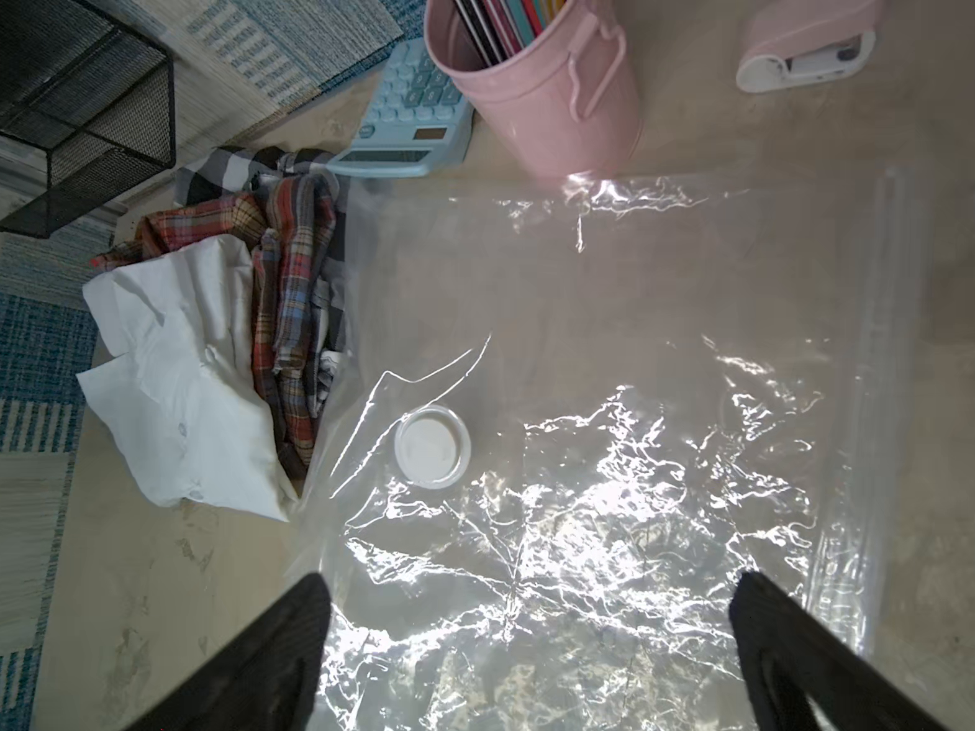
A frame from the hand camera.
Relative to my fingers, the shirt located at x=187, y=399 is on my left.
Depth-wise, along the approach, the zip strip located at x=870, y=386 lies in front of the fingers by 12 cm.
Compared with the jaws, the zip strip located at x=870, y=386 is off to the right.
Ignoring sideways offset, the shirt located at x=187, y=399 is ahead of the fingertips along the tool axis by 24 cm.
